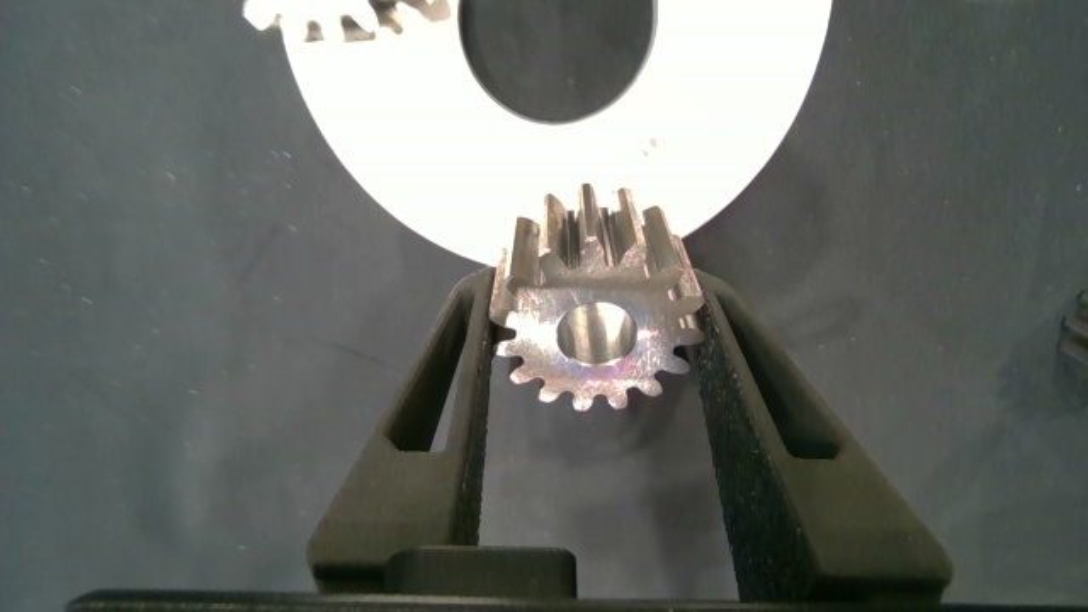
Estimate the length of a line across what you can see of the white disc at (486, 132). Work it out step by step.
Physical size ≈ 12.7 cm
Edge pixels: (323, 132), (784, 132)
Apparent size = 784 − 323 = 461 px
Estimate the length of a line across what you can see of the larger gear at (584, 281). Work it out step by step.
Physical size ≈ 4.4 cm
Edge pixels: (553, 196), (626, 395)
Apparent size = √((626 − 553)² + (395 − 196)²) = 212 px
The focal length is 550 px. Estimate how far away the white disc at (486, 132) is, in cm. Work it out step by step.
Distance from the camera = focal length × physical size / apparent size = 550 × 12.7 / 461 = 15.2 cm
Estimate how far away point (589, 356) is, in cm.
11.0
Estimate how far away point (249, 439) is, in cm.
20.2
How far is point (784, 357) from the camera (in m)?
0.10
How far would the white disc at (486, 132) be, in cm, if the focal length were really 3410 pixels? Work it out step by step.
Distance from the camera = focal length × physical size / apparent size = 3410 × 12.7 / 461 = 93.9 cm
